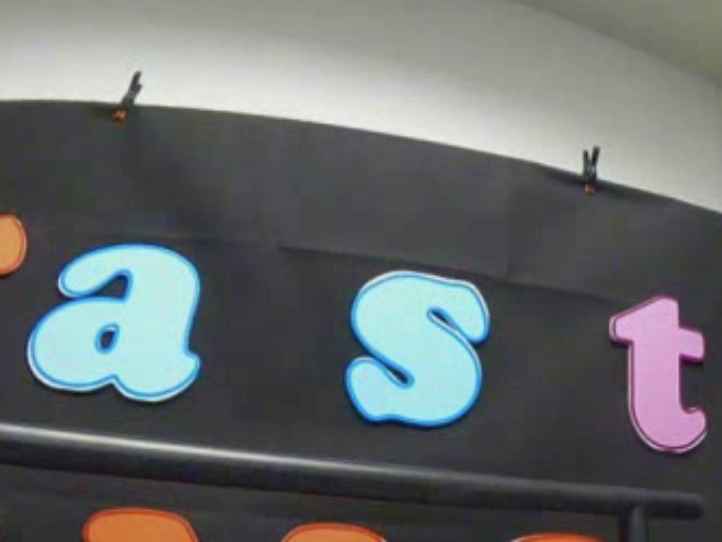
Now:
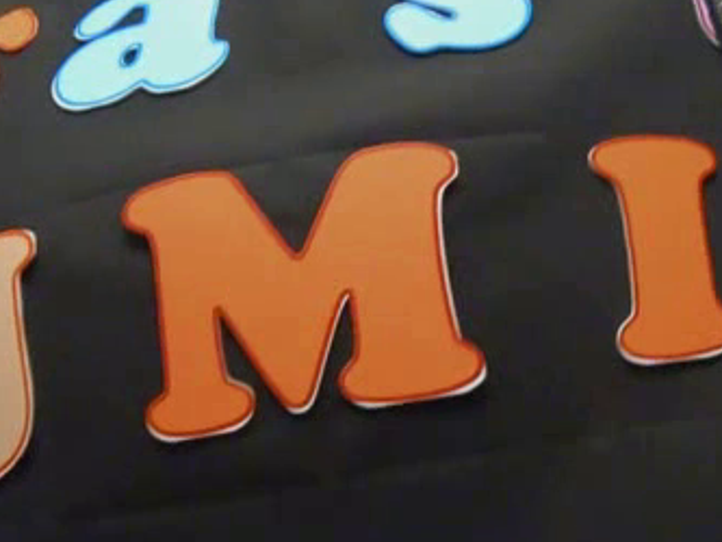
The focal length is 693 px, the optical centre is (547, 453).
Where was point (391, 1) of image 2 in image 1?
[356, 350]
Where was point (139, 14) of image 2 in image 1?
[122, 284]
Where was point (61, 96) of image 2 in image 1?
[36, 362]
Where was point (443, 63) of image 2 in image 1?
[391, 434]
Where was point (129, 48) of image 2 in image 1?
[107, 327]
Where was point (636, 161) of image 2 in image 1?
out of view
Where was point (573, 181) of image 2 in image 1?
out of view
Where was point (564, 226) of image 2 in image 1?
out of view
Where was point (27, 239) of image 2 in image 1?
out of view
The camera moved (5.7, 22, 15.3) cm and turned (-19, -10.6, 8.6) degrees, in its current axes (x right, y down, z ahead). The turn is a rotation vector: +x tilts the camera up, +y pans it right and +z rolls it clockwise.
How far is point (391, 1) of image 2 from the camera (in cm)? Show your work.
In image 1: (356, 350)
Lens distortion: too large to triangulate
Depth by eye: about 67.7 cm
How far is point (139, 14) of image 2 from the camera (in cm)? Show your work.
In image 1: (122, 284)
Lens distortion: too large to triangulate
Depth by eye: about 60.5 cm
